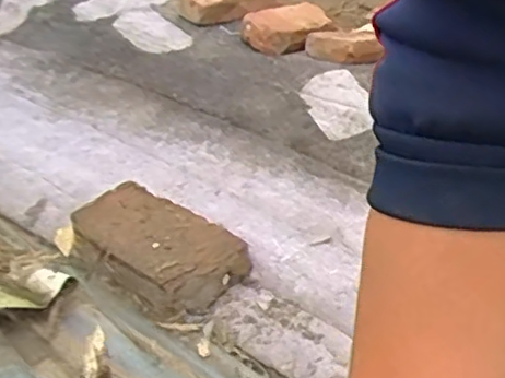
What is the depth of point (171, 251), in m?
0.877
